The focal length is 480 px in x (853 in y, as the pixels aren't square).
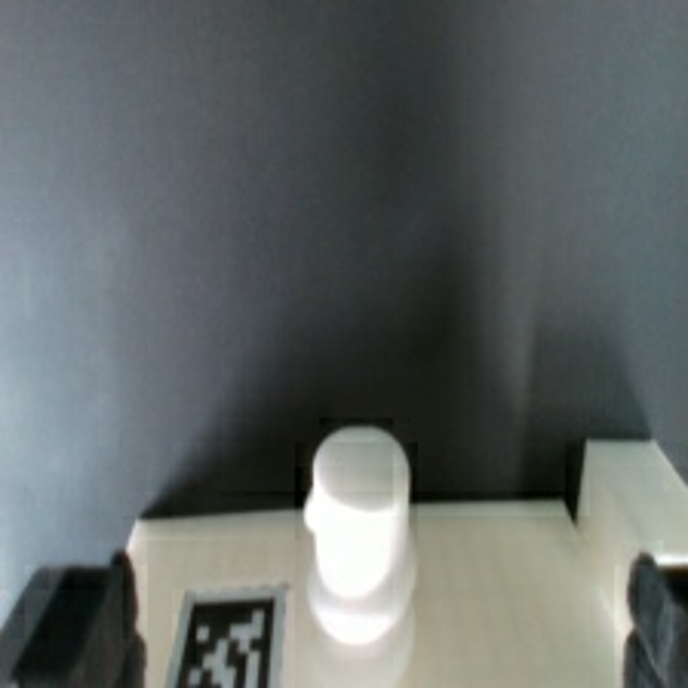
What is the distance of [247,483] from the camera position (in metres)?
0.134

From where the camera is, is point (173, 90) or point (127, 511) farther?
point (127, 511)

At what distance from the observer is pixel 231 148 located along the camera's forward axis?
11.4cm

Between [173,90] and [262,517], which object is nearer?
[173,90]

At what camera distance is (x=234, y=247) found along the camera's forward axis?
119 mm

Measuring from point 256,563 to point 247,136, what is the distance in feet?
0.196

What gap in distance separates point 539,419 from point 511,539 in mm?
20

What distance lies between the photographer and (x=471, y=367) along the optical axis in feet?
0.425

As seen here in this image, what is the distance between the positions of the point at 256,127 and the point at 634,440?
11.3 centimetres

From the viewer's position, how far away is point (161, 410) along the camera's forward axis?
128 mm

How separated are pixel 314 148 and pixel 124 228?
4.7 cm

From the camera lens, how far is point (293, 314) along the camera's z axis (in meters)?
0.124

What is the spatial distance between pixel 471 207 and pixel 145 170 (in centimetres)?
7.8

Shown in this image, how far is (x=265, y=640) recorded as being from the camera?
0.110m

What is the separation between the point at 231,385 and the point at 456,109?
6.9 centimetres

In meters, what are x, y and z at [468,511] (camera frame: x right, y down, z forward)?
(0.034, 0.027, 0.136)

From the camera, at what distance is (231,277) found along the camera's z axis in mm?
121

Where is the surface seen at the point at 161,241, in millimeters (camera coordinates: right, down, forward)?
(-46, -13, 118)

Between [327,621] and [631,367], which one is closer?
[327,621]

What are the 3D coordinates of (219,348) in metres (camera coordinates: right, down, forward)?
(-0.033, 0.001, 0.125)

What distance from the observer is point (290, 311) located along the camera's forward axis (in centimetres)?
12.4
